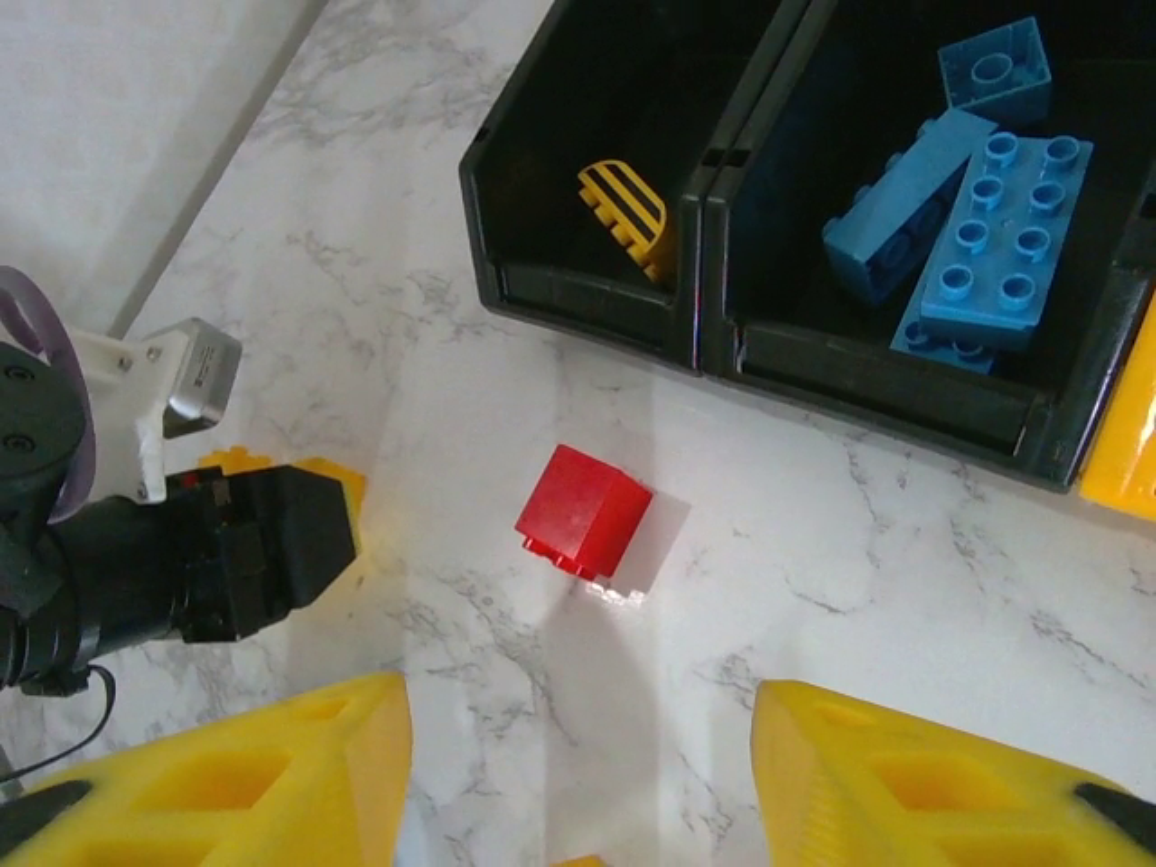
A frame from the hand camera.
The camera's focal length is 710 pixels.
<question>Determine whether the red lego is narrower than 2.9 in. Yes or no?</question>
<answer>yes</answer>
